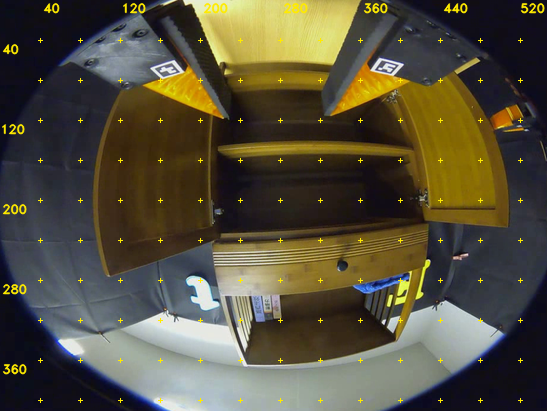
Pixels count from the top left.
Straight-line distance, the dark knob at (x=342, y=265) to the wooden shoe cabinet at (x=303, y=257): 3.5 inches.
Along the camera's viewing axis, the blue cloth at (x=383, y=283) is 17.4 inches out.
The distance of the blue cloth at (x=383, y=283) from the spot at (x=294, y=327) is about 20.0 inches.
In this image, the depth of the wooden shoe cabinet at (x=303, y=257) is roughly 15.9 inches.
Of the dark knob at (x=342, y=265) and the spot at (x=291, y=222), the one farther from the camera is the spot at (x=291, y=222).
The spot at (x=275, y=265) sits 16.0 inches from the camera.
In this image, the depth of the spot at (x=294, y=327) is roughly 27.6 inches.
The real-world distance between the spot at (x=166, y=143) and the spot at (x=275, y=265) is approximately 13.7 inches.
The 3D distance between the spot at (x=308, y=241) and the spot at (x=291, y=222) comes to 16.2 inches.
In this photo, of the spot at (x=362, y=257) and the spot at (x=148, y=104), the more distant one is the spot at (x=362, y=257).
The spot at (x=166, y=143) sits 9.6 inches from the camera.
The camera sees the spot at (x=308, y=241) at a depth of 15.9 inches.
